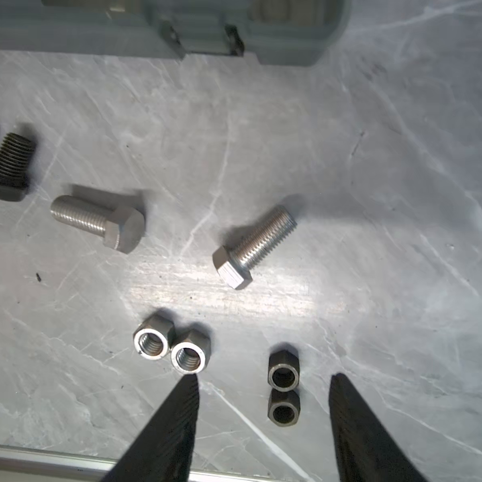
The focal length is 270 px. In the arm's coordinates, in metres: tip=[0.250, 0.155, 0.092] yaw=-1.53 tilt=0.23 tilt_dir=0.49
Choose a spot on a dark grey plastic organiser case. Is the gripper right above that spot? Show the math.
Dark grey plastic organiser case: pixel (286, 31)
Going straight down, the gripper lands at: (273, 282)
Gap right in the image ≈ 0.006 m
Gap up in the image ≈ 0.114 m
Image right, in the arm's axes = (cos(yaw), sin(yaw)) = (cos(-1.53), sin(-1.53)) = (0.041, -0.999)
Image up, in the arm's axes = (-sin(yaw), cos(yaw)) = (0.999, 0.041)
Move = gap right × image right + gap up × image up = 0.006 × (0.041, -0.999) + 0.114 × (0.999, 0.041) = (0.114, -0.001) m
Target = tip + move = (0.250, 0.155) + (0.114, -0.001) = (0.364, 0.154) m
Distance to move = √(0.114² + (-0.001)²) = 0.114 m
Lined up (within 0.02 m)? 0.114 ≥ 0.02, so no
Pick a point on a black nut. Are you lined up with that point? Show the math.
Black nut: pixel (284, 400)
Going straight down, the gripper lands at: (273, 282)
Gap right in the image ≈ 0.009 m
Gap up in the image ≈ -0.074 m
Image right, in the arm's axes = (cos(yaw), sin(yaw)) = (cos(-1.53), sin(-1.53)) = (0.041, -0.999)
Image up, in the arm's axes = (-sin(yaw), cos(yaw)) = (0.999, 0.041)
Move = gap right × image right + gap up × image up = 0.009 × (0.041, -0.999) + (-0.074) × (0.999, 0.041) = (-0.074, -0.012) m
Target = tip + move = (0.250, 0.155) + (-0.074, -0.012) = (0.176, 0.143) m
Distance to move = √((-0.074)² + (-0.012)²) = 0.075 m
Lined up (within 0.02 m)? 0.075 ≥ 0.02, so no
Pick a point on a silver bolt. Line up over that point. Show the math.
Silver bolt: pixel (118, 225)
Going straight down, the gripper lands at: (273, 282)
Gap right in the image ≈ -0.082 m
Gap up in the image ≈ 0.039 m
Image right, in the arm's axes = (cos(yaw), sin(yaw)) = (cos(-1.53), sin(-1.53)) = (0.041, -0.999)
Image up, in the arm's axes = (-sin(yaw), cos(yaw)) = (0.999, 0.041)
Move = gap right × image right + gap up × image up = -0.082 × (0.041, -0.999) + 0.039 × (0.999, 0.041) = (0.036, 0.084) m
Target = tip + move = (0.250, 0.155) + (0.036, 0.084) = (0.286, 0.239) m
Distance to move = √(0.036² + 0.084²) = 0.091 m
Lined up before moving (within 0.02 m)? 0.091 ≥ 0.02, so no
